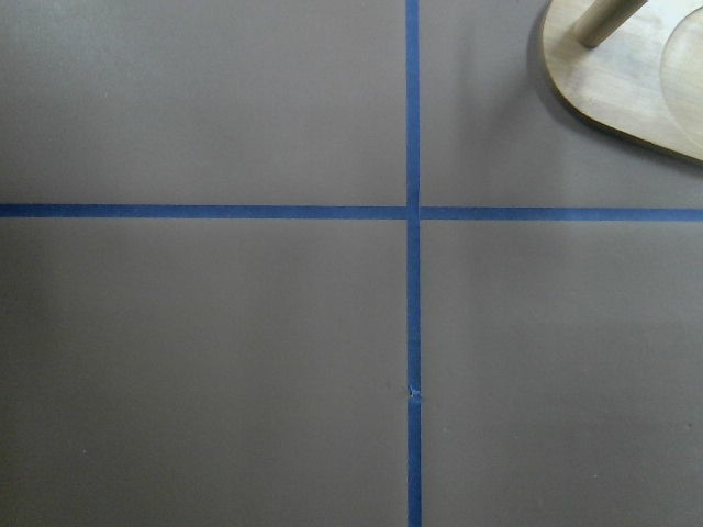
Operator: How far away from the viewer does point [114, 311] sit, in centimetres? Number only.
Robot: 36.5
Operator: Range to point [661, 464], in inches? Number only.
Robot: 14.7
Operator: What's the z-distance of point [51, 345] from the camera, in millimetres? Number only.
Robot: 363
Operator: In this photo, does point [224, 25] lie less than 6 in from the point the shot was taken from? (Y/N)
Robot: N
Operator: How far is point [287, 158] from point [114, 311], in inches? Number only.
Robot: 6.5
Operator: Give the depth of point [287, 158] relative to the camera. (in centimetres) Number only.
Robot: 37.4
